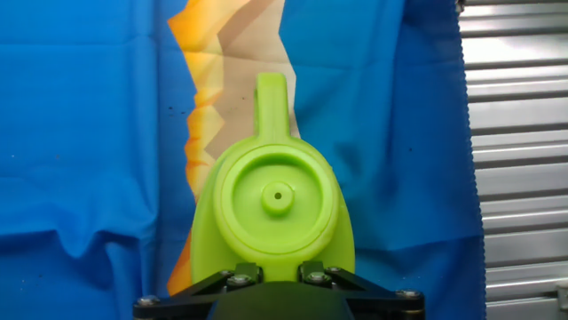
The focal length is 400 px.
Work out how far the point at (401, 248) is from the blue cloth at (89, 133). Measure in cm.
about 37.0 centimeters
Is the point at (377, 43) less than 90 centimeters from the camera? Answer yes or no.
yes
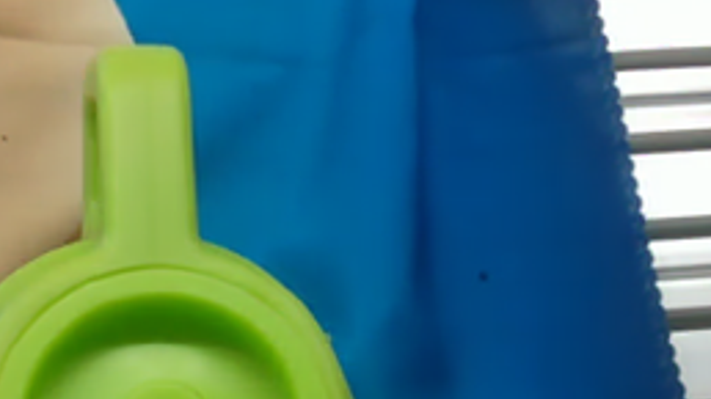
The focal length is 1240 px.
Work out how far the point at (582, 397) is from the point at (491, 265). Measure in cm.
about 6.4 centimeters
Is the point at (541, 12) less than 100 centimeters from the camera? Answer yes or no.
yes
